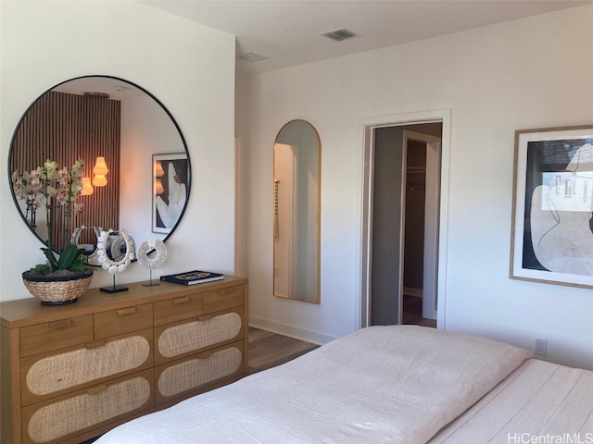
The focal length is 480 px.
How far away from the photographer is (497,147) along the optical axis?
11.0 ft

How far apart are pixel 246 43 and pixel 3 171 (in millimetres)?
2075

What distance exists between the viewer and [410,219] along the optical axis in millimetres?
6566

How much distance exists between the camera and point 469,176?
3.48 m

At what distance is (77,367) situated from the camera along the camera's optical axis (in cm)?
239

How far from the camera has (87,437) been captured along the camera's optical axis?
2.46 metres

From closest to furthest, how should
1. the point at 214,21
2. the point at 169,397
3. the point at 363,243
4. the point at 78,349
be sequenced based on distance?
1. the point at 78,349
2. the point at 169,397
3. the point at 214,21
4. the point at 363,243

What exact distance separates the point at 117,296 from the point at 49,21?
5.12 ft

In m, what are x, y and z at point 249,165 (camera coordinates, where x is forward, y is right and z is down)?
(4.85, -0.47, -0.58)

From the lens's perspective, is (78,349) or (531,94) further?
(531,94)

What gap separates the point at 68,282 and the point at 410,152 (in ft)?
17.1

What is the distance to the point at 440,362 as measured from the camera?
2.02 meters

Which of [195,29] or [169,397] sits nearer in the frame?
[169,397]

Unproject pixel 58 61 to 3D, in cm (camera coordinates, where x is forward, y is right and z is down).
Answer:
(268, -133, -90)

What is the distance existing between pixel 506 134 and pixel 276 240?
2.30m

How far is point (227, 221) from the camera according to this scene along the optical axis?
3678 millimetres

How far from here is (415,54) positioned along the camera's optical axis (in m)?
3.75

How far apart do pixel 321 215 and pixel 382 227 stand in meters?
0.66

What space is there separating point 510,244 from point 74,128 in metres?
2.89

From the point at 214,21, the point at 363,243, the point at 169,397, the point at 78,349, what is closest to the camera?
the point at 78,349

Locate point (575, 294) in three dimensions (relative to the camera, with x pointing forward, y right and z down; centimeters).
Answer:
(306, 178, 46)

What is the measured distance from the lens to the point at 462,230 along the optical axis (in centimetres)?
353

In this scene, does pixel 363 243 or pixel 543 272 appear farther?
pixel 363 243
